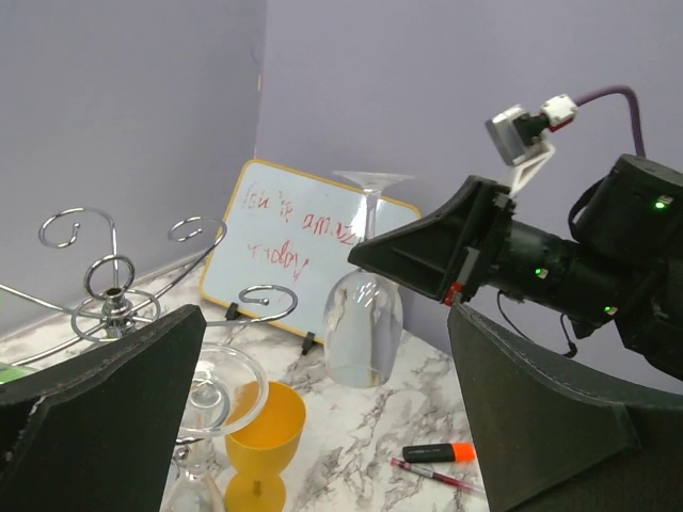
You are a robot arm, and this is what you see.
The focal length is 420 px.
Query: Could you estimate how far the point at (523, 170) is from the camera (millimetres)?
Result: 310 mm from the camera.
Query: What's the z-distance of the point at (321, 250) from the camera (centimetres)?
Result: It's 74.9 cm away.
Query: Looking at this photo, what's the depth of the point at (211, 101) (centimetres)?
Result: Maybe 78.2 cm.
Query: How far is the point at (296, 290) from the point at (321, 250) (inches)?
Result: That's roughly 3.4 in.
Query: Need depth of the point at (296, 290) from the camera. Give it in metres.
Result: The camera is 0.747 m from the point at (296, 290).
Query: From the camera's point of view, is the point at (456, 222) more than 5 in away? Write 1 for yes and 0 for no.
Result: 1
